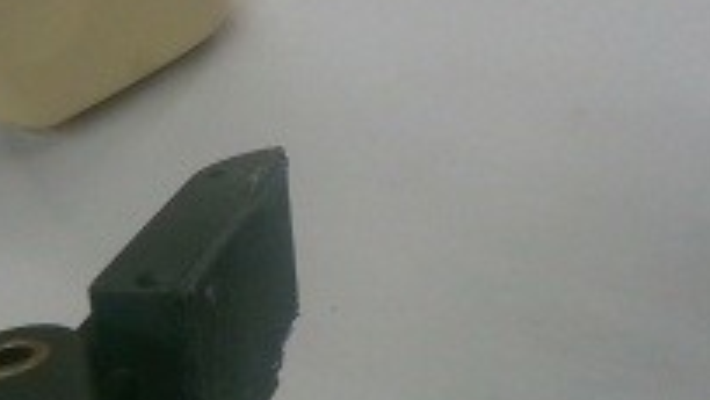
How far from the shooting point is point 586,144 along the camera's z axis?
19.3cm

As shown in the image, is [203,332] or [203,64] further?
[203,64]

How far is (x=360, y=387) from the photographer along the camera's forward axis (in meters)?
0.171

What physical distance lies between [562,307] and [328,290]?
0.056 metres

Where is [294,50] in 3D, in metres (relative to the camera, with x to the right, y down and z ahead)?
(-0.018, -0.046, 0.238)

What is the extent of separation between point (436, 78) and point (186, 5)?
0.246 feet

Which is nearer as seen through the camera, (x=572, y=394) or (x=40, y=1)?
(x=572, y=394)

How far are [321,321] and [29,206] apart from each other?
0.097 meters

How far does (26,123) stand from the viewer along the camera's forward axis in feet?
0.753

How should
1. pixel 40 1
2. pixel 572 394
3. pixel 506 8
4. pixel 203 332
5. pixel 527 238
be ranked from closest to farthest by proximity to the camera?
pixel 203 332 < pixel 572 394 < pixel 527 238 < pixel 40 1 < pixel 506 8

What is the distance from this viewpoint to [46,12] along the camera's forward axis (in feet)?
0.678

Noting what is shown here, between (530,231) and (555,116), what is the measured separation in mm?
37

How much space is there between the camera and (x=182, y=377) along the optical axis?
75mm

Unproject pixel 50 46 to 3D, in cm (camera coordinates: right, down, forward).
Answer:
(-7.9, -4.1, 21.4)

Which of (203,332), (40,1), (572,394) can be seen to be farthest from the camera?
(40,1)

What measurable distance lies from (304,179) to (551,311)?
77mm

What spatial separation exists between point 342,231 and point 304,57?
66 mm

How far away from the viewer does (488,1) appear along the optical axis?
0.231 metres

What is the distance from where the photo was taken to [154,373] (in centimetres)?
7.5

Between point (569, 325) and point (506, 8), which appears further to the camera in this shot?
point (506, 8)

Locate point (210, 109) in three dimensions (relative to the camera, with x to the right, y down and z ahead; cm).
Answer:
(-4.1, -2.7, 23.2)

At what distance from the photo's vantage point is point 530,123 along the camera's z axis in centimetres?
20.1

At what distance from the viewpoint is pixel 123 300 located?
0.074 m
